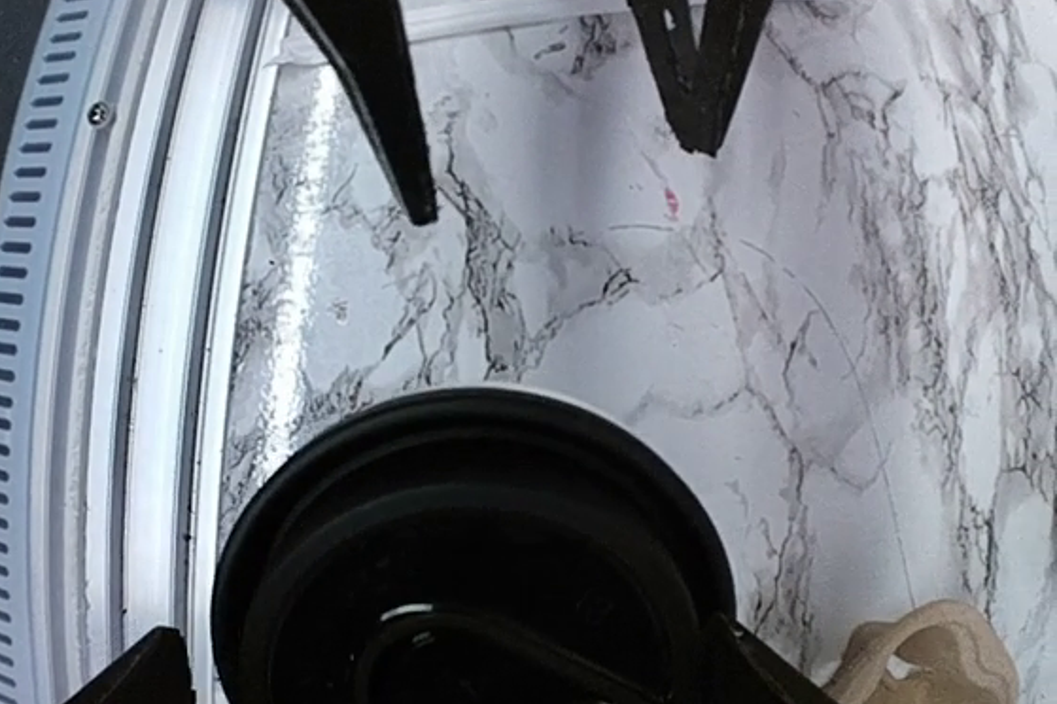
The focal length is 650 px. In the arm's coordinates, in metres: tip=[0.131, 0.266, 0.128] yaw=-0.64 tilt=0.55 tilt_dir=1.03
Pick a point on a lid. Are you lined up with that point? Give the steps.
Lid: pixel (471, 608)
Spot straight below the gripper: (443, 669)
Offset right in the image ≈ 0.004 m
Offset up in the image ≈ 0.013 m
Image right, in the arm's axes = (cos(yaw), sin(yaw)) = (cos(-0.64), sin(-0.64)) = (0.802, -0.597)
Image up, in the arm's axes = (-sin(yaw), cos(yaw)) = (0.597, 0.802)
Move = offset right × image right + offset up × image up = 0.004 × (0.802, -0.597) + 0.013 × (0.597, 0.802) = (0.011, 0.008) m
Target = tip + move = (0.131, 0.266) + (0.011, 0.008) = (0.142, 0.274) m
Distance to move = √(0.011² + 0.008²) = 0.014 m
Lined up (within 0.02 m)? 0.014 < 0.02, so yes
